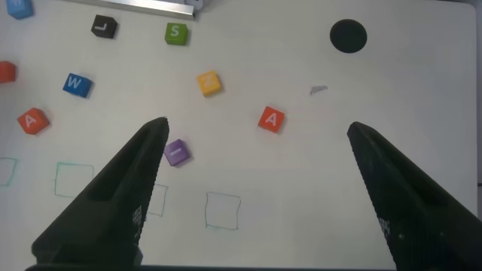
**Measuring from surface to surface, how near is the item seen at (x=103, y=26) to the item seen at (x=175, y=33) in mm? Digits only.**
86

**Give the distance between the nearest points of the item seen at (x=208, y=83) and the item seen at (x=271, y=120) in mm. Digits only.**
73

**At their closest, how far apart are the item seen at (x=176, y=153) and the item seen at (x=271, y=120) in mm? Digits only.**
110

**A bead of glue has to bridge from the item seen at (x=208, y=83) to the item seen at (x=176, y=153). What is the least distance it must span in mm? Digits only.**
76

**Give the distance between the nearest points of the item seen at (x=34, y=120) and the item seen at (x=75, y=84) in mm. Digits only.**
48

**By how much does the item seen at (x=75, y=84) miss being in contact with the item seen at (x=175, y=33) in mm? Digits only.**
133

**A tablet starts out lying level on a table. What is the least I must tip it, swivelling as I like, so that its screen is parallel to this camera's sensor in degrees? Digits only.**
9

